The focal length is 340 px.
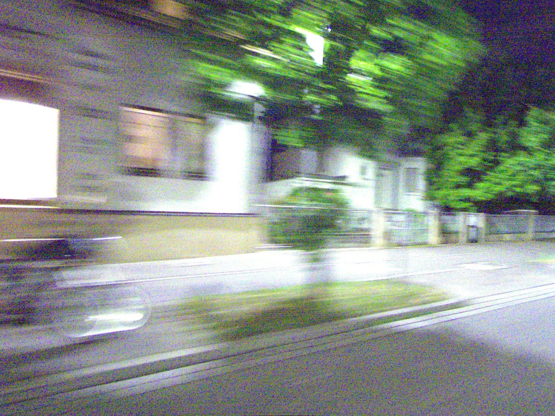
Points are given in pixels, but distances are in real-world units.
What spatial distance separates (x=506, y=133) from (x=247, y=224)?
11404 mm

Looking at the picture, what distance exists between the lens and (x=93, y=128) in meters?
7.26

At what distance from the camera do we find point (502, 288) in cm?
634

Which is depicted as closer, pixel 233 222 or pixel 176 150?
pixel 176 150

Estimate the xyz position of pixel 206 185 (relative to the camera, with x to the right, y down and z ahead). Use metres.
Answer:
(-1.73, -0.52, 8.47)

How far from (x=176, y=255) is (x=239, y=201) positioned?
204cm

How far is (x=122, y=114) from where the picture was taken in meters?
7.55

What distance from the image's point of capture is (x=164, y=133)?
318 inches

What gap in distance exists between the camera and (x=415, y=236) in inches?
497

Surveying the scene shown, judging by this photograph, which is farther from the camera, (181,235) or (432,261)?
(432,261)

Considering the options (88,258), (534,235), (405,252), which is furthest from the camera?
(534,235)

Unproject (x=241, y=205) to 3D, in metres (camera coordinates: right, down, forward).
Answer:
(-0.94, -0.05, 8.95)

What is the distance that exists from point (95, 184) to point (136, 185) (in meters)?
0.81

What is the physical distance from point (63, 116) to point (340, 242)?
784 centimetres

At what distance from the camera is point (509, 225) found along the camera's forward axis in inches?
624

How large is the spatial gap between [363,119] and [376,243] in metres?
7.27

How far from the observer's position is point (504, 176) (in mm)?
13546

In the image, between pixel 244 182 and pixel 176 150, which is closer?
pixel 176 150

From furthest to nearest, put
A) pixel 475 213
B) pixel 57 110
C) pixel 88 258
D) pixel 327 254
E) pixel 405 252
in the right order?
pixel 475 213, pixel 405 252, pixel 57 110, pixel 327 254, pixel 88 258

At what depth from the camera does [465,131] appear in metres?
15.8

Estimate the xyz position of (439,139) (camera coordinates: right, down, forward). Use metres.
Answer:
(7.26, -2.94, 15.13)

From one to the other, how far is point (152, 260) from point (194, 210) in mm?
1473

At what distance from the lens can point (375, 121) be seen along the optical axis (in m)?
4.76
